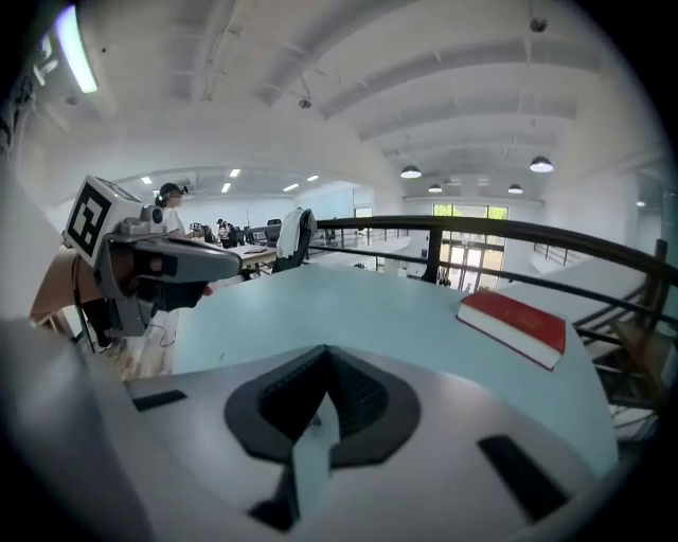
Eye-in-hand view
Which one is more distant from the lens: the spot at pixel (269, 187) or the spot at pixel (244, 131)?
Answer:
the spot at pixel (269, 187)
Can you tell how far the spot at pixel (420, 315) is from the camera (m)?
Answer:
0.40 m
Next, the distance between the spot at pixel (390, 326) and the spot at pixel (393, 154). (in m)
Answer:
6.65 m
